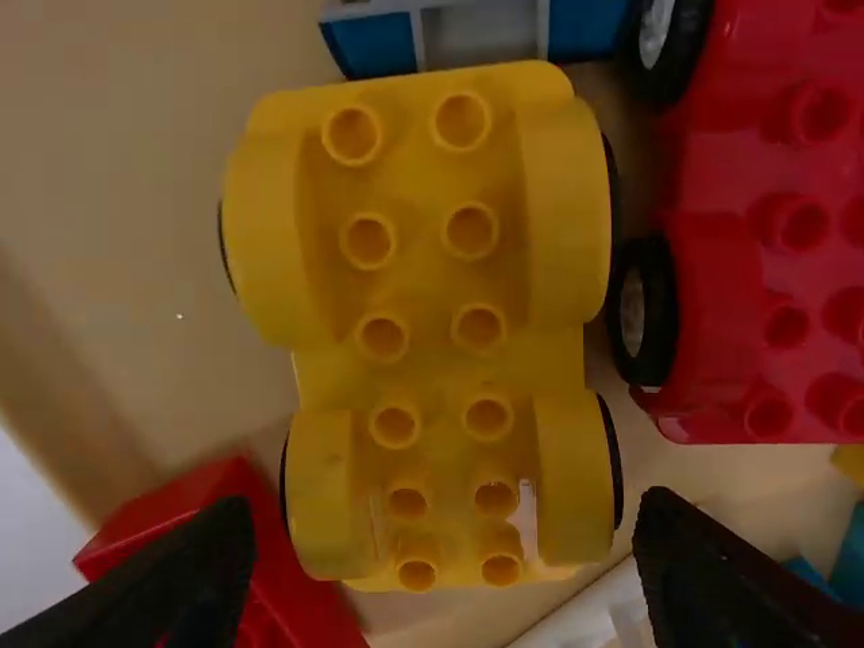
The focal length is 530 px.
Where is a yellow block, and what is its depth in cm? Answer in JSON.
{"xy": [419, 232], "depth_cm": 8.0}
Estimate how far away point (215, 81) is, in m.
0.100
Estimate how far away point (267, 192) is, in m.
0.070
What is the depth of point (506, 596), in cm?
13.3
